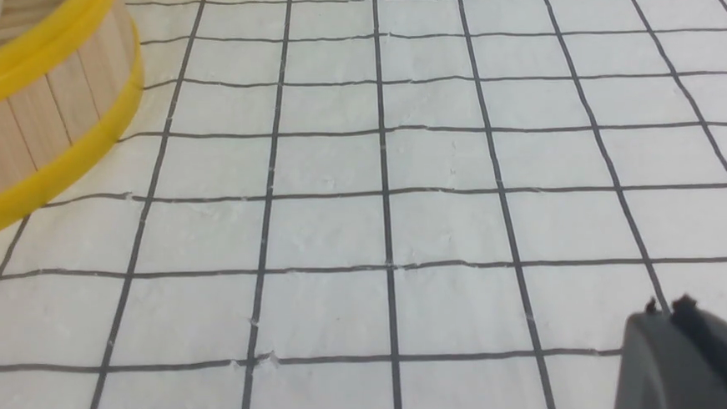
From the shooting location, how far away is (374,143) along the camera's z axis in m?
0.332

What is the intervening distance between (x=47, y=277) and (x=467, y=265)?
0.506ft

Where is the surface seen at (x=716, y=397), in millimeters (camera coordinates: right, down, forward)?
(41, 22, 88)

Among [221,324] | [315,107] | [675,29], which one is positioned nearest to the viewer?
[221,324]

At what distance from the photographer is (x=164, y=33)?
0.400 meters

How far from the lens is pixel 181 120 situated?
0.347 m

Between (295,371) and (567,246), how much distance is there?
11.2 cm

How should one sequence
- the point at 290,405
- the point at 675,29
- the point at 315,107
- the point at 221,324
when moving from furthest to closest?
the point at 675,29 > the point at 315,107 > the point at 221,324 > the point at 290,405

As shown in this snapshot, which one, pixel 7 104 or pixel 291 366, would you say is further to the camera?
pixel 7 104

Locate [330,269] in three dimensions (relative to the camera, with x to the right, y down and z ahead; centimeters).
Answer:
(-1.2, 2.4, 28.1)

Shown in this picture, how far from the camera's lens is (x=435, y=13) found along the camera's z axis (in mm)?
409

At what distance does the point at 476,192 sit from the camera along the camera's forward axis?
308 millimetres

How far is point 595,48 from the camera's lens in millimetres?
381

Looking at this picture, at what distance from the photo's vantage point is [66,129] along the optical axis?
0.306 meters

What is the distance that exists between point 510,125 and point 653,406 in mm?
259

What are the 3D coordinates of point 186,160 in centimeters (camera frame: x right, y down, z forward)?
(-7.6, -1.9, 32.7)

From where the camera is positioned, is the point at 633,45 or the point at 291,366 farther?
the point at 633,45

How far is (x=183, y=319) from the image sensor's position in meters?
0.266

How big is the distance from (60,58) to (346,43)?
0.488 feet

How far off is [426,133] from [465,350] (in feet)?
0.378

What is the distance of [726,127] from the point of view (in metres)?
0.333

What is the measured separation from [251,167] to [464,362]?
0.129m
